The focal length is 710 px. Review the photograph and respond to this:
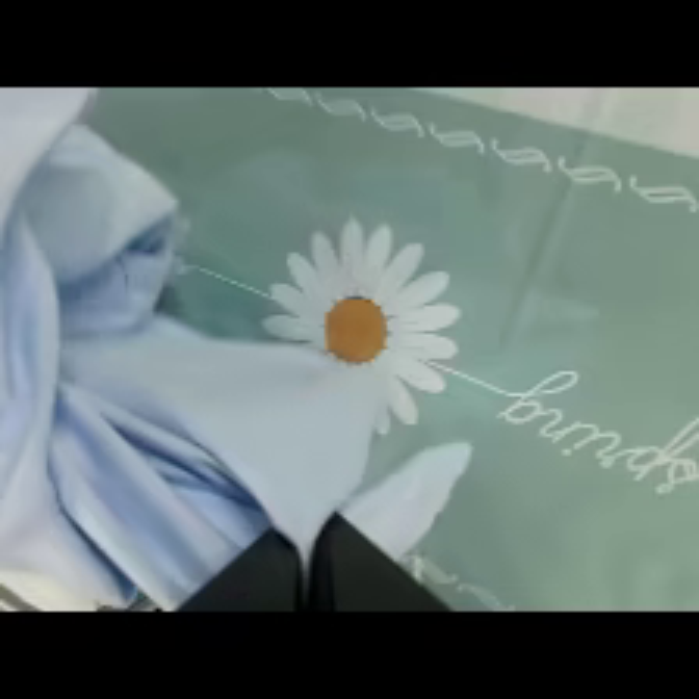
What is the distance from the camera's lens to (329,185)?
16.18 inches

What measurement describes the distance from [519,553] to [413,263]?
0.170 meters

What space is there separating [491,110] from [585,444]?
0.180 metres

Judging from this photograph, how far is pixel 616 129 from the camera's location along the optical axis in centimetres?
34.4

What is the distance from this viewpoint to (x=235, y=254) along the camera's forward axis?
1.433 feet

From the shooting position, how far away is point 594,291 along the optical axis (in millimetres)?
363

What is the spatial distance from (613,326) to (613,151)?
0.278ft

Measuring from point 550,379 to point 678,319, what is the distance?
66 mm

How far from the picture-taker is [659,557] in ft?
1.208

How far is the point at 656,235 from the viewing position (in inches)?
13.61

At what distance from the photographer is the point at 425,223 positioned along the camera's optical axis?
39.3 cm

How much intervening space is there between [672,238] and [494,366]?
0.105 m

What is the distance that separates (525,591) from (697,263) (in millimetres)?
188

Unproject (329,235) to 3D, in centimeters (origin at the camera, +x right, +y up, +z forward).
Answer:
(1.5, 8.9, 41.6)

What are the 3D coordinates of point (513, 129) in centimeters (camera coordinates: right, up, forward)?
(10.7, 13.2, 36.4)

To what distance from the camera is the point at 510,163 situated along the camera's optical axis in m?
0.368

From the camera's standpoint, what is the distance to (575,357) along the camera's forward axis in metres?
0.371

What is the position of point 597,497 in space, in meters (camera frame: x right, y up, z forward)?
(0.154, -0.058, 0.376)
